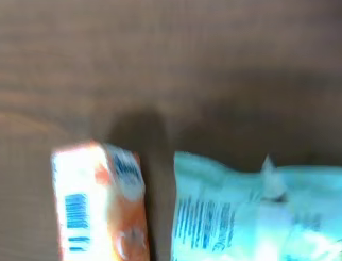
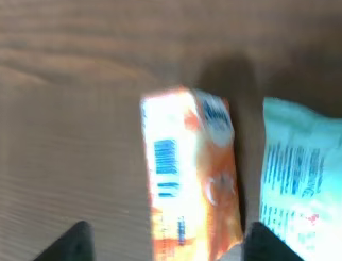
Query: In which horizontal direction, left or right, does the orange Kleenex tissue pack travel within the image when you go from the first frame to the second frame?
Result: right
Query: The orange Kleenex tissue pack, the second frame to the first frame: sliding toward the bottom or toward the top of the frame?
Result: toward the bottom
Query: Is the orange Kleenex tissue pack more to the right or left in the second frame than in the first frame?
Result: right
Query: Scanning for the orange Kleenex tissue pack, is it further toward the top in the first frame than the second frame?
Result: no
